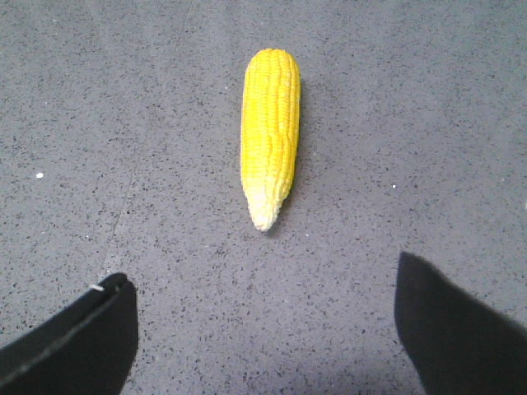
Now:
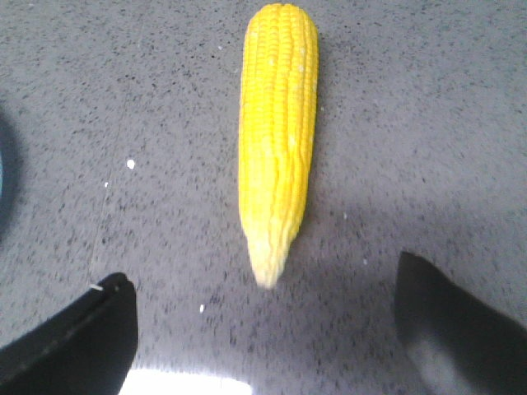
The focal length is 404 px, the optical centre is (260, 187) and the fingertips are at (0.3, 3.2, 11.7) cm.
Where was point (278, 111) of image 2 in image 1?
[271, 107]
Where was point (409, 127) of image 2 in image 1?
[373, 135]
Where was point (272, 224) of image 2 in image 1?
[267, 180]
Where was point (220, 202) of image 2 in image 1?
[225, 184]
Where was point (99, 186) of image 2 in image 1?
[127, 175]
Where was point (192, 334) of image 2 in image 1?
[200, 277]
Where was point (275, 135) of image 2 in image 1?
[269, 122]
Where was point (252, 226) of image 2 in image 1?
[251, 183]
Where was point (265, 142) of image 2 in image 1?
[261, 126]
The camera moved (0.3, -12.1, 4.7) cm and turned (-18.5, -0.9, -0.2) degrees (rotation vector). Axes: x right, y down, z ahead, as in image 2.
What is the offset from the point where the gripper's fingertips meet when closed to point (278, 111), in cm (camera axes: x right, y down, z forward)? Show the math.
Same point in image 1: (271, 107)
Lens distortion: small
Without the rotation = (271, 107) rotated by (18.5, 0.9, 0.2) degrees = (280, -43)
Parallax in y = -43 − 111 = -154 px
Pixels from centre = -43 − 187 = -230 px
Depth = (focal length × move down − pixels from centre × move ahead) ÷ parallax = (404 × (-12.1) − (-230) × 4.7) ÷ (-154) = (-4888.4 − (-1081)) ÷ (-154) = -3807.4 ÷ (-154) = 24.7 cm
Right of the camera = (x − centre x) × depth ÷ focal length = (278 − 260) × 24.7 ÷ 404 = 1.1 cm
Down from the camera = (y − centre y) × depth ÷ focal length = (111 − 187) × 24.7 ÷ 404 = -4.6 cm
From the fingertips = (right, down, depth) − fingertips = (1.1, -4.6, 24.7) − (0.3, 3.2, 11.7) = (0.8, -7.8, 13.0) cm
Between the fingers? no
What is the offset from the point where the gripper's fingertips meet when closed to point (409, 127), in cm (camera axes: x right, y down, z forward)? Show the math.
Same point in image 1: (373, 135)
Lens distortion: small
Without the rotation = (373, 135) rotated by (18.5, 0.9, 0.2) degrees = (392, -9)
Parallax in y = -9 − 127 = -136 px
Pixels from centre = -9 − 187 = -196 px
Depth = (focal length × move down − pixels from centre × move ahead) ÷ parallax = (404 × (-12.1) − (-196) × 4.7) ÷ (-136) = (-4888.4 − (-921.2)) ÷ (-136) = -3967.2 ÷ (-136) = 29.2 cm
Right of the camera = (x − centre x) × depth ÷ focal length = (409 − 260) × 29.2 ÷ 404 = 10.8 cm
Down from the camera = (y − centre y) × depth ÷ focal length = (127 − 187) × 29.2 ÷ 404 = -4.3 cm
From the fingertips = (right, down, depth) − fingertips = (10.8, -4.3, 29.2) − (0.3, 3.2, 11.7) = (10.5, -7.5, 17.5) cm
Between the fingers? no
